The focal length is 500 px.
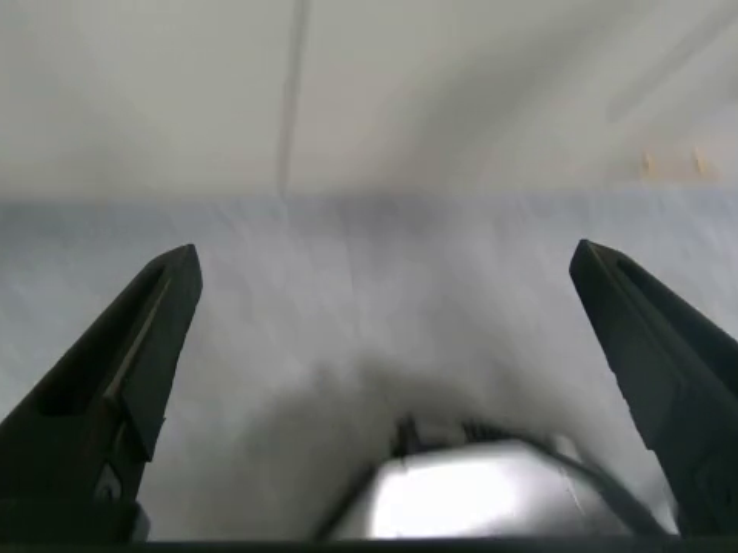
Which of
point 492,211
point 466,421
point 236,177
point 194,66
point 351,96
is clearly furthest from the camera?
point 492,211

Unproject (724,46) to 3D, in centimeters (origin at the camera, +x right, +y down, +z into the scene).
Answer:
(40.5, -26.2, 58.3)

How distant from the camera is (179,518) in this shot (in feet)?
2.290

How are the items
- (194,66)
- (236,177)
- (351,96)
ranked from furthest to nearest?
(236,177) → (351,96) → (194,66)

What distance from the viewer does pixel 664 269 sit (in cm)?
103.3

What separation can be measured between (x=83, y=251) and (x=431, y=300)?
1.871ft

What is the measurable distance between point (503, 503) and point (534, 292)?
43.1cm

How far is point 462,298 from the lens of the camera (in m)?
0.886

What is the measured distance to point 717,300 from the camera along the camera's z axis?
40.81 inches

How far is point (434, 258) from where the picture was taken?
897 mm

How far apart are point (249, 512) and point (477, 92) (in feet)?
2.127

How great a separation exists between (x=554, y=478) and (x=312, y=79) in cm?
53.9

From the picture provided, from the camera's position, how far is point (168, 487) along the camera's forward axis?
705mm

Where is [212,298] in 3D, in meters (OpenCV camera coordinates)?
(-0.251, 0.035, 0.795)

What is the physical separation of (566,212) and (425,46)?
0.625 metres

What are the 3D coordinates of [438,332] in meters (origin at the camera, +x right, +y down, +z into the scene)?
(0.118, 0.095, 0.858)

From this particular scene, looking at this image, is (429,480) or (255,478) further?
(255,478)

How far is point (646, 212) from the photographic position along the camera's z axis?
106.5cm

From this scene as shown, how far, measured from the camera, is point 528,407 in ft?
2.826

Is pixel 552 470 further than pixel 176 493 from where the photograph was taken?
No

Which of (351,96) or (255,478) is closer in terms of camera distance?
(351,96)

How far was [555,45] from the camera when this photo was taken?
0.530m

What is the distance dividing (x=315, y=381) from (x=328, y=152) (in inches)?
13.98
